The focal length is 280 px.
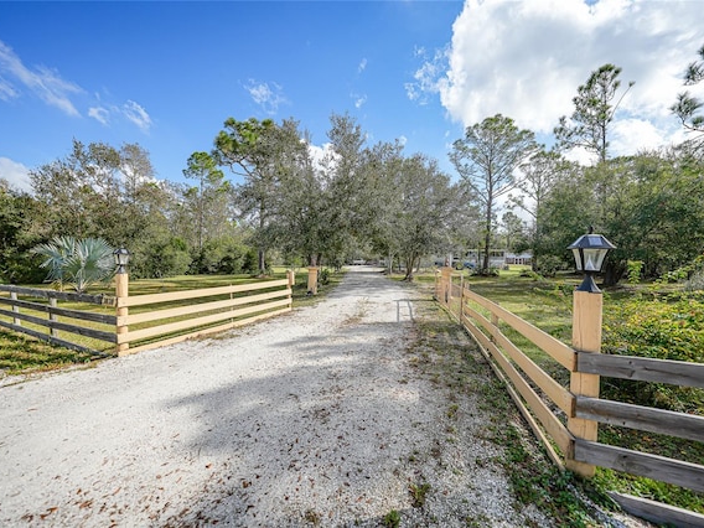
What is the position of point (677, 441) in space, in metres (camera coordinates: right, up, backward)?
(2.97, -1.62, -2.51)

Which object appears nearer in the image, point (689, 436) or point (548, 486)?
point (689, 436)

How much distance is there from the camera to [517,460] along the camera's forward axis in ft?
7.41

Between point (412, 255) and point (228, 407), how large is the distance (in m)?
16.8

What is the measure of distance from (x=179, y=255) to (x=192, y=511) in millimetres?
24868

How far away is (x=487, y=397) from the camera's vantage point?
3.33 meters

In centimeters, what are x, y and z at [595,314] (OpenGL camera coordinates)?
(169, -34, -192)

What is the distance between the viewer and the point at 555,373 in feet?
13.1

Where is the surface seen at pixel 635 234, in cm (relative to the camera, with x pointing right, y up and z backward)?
(1239, 129, -1206)

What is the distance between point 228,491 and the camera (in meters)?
2.00

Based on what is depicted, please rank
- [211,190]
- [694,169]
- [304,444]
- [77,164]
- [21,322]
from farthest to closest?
[211,190]
[77,164]
[694,169]
[21,322]
[304,444]

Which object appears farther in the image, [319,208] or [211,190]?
[211,190]

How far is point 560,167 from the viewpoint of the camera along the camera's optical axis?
19094mm

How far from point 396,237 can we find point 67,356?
14577 mm

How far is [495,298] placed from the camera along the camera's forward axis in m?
11.9

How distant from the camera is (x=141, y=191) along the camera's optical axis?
57.5 feet

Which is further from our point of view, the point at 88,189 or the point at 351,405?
the point at 88,189

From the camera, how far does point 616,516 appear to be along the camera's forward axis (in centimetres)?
175

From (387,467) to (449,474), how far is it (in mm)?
467

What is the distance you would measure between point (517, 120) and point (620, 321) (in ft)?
76.2

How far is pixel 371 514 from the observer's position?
180 cm

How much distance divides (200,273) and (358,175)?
68.1 feet

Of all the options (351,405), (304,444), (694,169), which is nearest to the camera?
(304,444)
